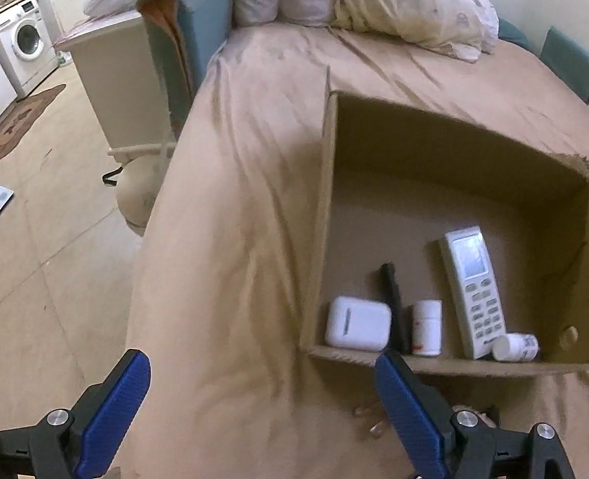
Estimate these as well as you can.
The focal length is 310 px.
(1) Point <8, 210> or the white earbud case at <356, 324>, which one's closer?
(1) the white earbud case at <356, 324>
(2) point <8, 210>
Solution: (1)
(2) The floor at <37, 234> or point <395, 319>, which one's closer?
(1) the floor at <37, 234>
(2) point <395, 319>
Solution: (2)
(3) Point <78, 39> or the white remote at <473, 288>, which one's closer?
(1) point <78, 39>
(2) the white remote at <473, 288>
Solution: (2)
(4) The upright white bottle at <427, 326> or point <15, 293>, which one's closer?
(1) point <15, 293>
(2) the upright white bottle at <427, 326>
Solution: (2)
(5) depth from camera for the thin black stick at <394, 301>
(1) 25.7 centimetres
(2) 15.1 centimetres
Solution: (1)
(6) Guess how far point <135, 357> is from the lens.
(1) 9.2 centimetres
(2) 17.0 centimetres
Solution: (1)
